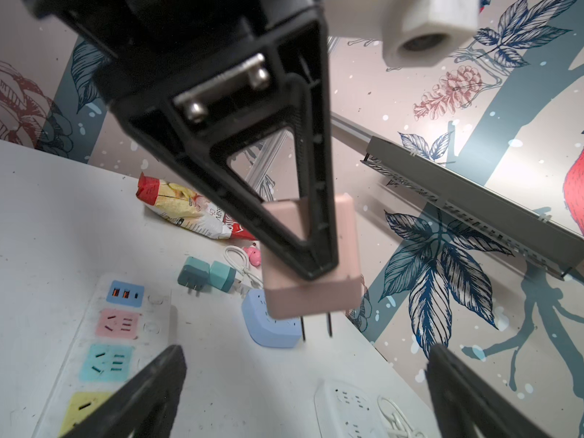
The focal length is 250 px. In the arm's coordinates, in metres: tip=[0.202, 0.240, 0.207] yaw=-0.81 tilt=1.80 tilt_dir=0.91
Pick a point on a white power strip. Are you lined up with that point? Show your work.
White power strip: at (348, 412)
Spot straight below the gripper: below the image
Offset right in the image ≈ 0.181 m
Offset up in the image ≈ 0.193 m
Image right, in the arm's axes = (cos(yaw), sin(yaw)) = (cos(-0.81), sin(-0.81)) = (0.689, -0.724)
Image up, in the arm's axes = (-sin(yaw), cos(yaw)) = (0.724, 0.689)
Move = offset right × image right + offset up × image up = 0.181 × (0.689, -0.724) + 0.193 × (0.724, 0.689) = (0.264, 0.002) m
Target = tip + move = (0.202, 0.240) + (0.264, 0.002) = (0.466, 0.242) m
Distance to move = √(0.264² + 0.002²) = 0.264 m
Lined up (within 0.02 m)? 0.264 ≥ 0.02, so no
